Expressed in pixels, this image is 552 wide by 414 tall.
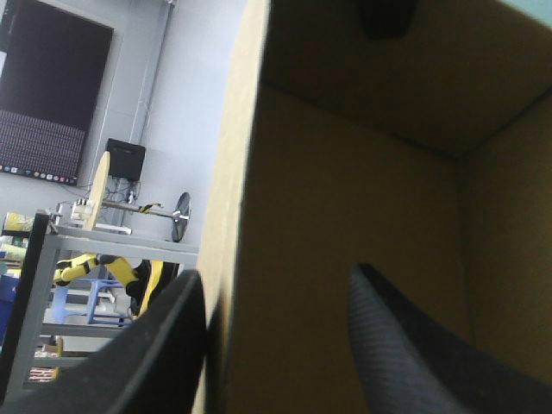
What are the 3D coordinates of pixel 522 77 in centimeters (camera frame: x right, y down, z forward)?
(12.1, -5.3, 20.9)

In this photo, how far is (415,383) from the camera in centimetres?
6.9

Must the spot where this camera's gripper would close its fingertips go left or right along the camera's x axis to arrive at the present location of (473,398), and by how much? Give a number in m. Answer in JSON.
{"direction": "right", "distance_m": 0.026}

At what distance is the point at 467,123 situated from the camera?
0.802 ft

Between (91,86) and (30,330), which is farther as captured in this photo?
(91,86)

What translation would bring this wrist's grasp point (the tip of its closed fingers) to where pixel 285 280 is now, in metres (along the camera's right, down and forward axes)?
(0.005, 0.014, 0.082)

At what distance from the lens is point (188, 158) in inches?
153.71

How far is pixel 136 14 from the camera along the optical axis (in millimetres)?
5261

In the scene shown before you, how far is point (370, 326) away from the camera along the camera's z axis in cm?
9.7

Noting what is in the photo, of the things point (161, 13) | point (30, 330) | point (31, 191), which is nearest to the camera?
point (30, 330)

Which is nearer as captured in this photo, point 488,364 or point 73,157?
point 488,364

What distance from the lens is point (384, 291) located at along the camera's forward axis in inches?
3.86

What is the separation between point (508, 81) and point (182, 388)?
0.204 metres

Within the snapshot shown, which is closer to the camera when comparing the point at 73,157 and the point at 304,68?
the point at 304,68

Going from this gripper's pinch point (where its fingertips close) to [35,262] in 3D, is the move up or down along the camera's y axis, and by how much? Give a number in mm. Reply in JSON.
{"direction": "down", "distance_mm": 237}

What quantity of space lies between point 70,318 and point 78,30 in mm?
3164

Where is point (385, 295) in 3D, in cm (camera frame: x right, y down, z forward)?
(2.5, 2.5, 9.6)

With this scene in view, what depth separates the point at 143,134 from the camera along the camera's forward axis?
17.020ft

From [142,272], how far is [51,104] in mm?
2622

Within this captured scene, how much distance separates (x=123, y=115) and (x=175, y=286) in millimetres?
5392

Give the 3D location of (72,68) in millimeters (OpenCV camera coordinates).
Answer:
(-2258, -1320, 4848)

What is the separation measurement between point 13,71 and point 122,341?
5.388 meters

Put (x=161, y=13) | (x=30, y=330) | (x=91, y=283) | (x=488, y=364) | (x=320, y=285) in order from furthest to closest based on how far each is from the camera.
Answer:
(x=161, y=13), (x=91, y=283), (x=30, y=330), (x=320, y=285), (x=488, y=364)

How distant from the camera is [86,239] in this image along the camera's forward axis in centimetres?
167.1

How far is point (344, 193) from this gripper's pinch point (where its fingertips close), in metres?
0.122

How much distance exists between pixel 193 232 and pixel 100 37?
10.088 ft

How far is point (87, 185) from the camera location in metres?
4.903
